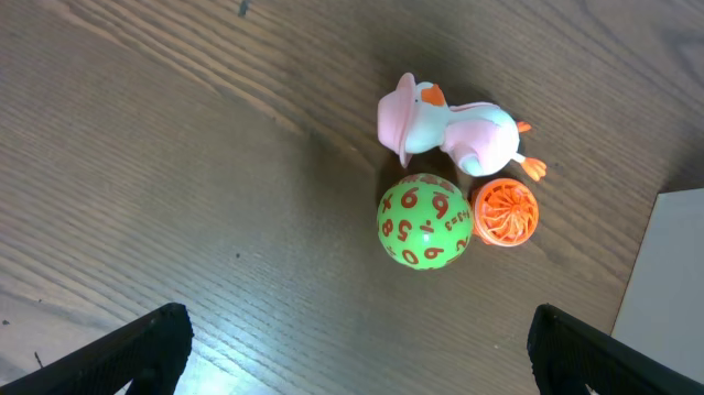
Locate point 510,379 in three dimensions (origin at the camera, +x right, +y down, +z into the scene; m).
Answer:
(0.126, 0.145, 0.282)

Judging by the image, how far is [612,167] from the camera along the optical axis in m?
0.315

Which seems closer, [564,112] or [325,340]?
[325,340]

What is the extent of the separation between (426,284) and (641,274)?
0.183 m

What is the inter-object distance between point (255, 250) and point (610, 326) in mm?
300

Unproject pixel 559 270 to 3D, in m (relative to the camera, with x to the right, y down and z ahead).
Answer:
(0.174, 0.061, 0.298)

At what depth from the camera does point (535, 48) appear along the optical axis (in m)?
0.319

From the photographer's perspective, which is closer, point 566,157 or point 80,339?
point 80,339

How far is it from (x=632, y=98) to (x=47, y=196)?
0.491 m

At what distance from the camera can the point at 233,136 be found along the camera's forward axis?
0.275 m

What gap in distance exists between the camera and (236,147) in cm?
27.4

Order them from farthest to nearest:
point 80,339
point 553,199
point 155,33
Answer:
point 553,199 → point 155,33 → point 80,339

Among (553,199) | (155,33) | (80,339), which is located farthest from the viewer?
(553,199)

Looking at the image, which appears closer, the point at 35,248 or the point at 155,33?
the point at 35,248

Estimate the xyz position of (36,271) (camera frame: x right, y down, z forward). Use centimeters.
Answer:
(-21.9, 5.1, 24.7)

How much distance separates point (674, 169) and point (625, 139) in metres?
0.056

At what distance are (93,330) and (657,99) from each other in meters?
0.508

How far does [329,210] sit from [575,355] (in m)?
0.213

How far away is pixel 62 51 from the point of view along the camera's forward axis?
0.266m

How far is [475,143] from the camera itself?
0.249 metres

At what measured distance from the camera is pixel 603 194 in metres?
0.311

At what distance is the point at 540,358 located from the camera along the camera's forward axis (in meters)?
0.093

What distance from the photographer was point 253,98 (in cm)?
28.0
